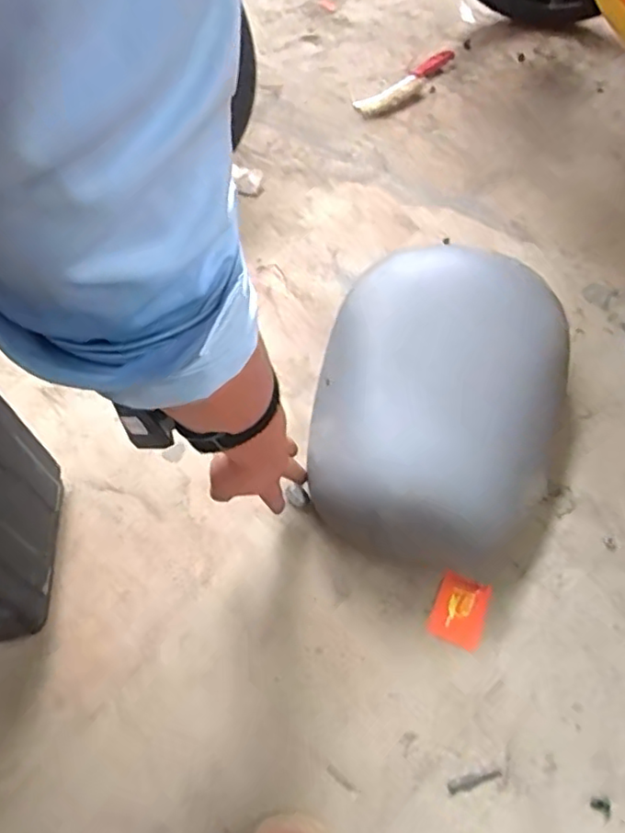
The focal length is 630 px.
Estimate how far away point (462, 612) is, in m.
0.630
